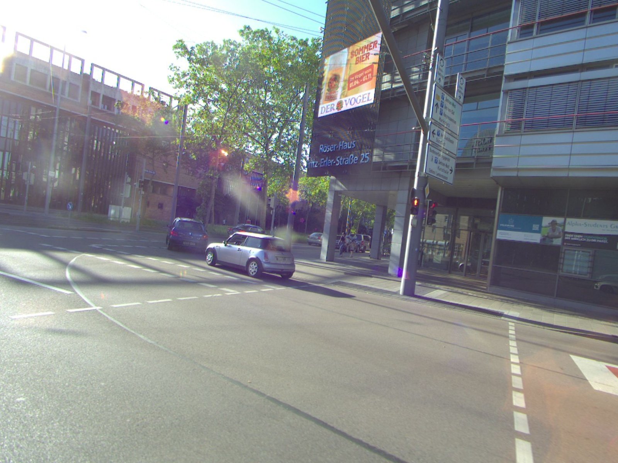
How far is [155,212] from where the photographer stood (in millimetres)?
63559

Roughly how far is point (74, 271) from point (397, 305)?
816cm

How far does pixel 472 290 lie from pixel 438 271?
618cm

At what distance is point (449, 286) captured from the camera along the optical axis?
15.8 m

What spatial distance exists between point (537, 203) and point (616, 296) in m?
4.09

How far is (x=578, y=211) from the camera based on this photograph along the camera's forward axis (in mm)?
13465

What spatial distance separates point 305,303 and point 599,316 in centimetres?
1008

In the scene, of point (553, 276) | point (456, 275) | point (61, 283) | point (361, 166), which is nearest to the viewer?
point (61, 283)

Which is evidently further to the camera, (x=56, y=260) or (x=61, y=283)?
(x=56, y=260)

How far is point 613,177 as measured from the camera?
11.3 meters

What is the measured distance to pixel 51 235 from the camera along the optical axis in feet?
53.8

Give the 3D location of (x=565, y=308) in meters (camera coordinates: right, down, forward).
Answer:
(9.03, 2.61, 12.88)

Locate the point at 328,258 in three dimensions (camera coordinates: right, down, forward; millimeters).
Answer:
(1168, 1490, 21717)

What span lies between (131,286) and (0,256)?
425 cm

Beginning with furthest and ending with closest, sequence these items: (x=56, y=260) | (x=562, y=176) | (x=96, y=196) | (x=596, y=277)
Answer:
(x=96, y=196), (x=596, y=277), (x=562, y=176), (x=56, y=260)

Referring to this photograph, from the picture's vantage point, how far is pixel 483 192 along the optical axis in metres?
18.4

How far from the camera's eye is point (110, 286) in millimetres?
7903

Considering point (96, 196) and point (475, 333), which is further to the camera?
point (96, 196)

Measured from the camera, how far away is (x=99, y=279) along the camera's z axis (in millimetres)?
8505

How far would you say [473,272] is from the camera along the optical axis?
24469mm

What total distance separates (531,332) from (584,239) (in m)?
6.73

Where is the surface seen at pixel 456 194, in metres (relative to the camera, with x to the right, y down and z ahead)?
(7.95, -1.92, 20.20)

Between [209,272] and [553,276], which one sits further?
[553,276]
